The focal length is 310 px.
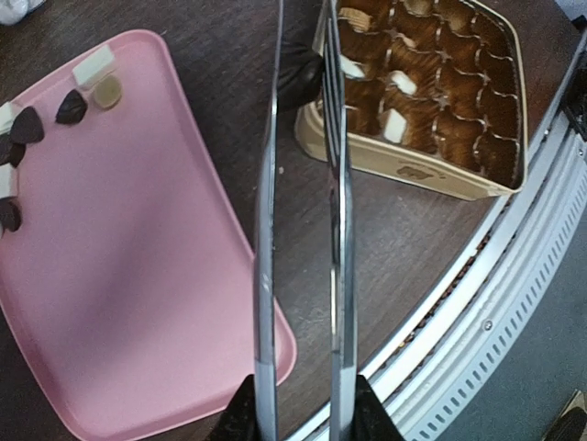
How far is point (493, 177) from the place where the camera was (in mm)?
223

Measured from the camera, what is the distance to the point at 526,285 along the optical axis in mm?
261

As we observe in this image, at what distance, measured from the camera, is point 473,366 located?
0.25m

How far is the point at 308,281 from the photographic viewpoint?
227mm

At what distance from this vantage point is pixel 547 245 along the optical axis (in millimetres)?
269

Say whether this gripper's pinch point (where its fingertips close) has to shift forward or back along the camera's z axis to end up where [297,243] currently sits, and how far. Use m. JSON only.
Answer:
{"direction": "forward", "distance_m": 0.133}

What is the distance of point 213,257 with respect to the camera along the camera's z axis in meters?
0.21

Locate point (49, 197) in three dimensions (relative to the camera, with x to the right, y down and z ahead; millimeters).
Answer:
(-203, -25, 190)

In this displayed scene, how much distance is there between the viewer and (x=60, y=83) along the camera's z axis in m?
0.19

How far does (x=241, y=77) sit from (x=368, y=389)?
228 mm

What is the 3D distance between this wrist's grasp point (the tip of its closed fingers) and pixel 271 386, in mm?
31

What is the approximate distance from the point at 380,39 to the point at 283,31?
86mm

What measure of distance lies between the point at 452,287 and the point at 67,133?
1.162 feet

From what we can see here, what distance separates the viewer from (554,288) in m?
0.27

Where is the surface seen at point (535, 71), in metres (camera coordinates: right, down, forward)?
(0.300, -0.203, 0.282)

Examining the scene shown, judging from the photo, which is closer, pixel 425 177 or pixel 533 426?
pixel 425 177

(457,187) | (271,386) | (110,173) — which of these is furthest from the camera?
(457,187)

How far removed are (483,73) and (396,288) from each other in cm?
19.1

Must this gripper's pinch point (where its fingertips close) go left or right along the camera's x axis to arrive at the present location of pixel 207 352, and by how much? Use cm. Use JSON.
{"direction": "left", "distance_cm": 7.1}

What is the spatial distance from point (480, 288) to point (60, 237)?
0.36 metres

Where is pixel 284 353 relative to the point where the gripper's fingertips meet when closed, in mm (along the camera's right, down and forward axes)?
(-14, 39, 123)

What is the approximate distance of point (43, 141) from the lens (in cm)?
18.8

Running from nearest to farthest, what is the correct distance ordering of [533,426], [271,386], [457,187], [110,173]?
1. [271,386]
2. [110,173]
3. [457,187]
4. [533,426]

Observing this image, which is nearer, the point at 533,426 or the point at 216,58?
the point at 216,58

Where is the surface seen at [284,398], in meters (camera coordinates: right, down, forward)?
(-0.014, 0.134, 0.221)

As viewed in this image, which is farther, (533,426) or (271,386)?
(533,426)

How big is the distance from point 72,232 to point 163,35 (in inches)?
7.04
